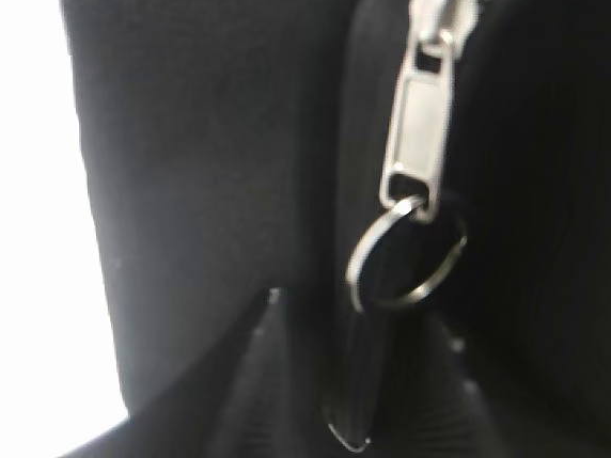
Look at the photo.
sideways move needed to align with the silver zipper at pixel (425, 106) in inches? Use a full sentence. To be in line with the silver zipper at pixel (425, 106), the fingertips should slide 0.5 inches right.
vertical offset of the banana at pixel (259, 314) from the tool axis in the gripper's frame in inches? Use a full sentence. I'd need a view that shows the banana, and this one doesn't.
